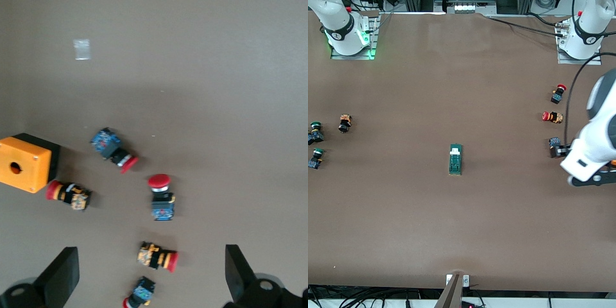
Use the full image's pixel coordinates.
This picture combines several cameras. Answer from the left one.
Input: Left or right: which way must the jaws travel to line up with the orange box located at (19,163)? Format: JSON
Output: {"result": "left"}
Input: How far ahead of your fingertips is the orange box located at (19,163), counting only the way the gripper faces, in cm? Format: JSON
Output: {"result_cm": 24.2}
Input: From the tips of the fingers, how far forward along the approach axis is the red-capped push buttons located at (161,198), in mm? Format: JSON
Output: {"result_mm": 269}
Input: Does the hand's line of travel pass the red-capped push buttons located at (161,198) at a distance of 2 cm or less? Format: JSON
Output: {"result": false}
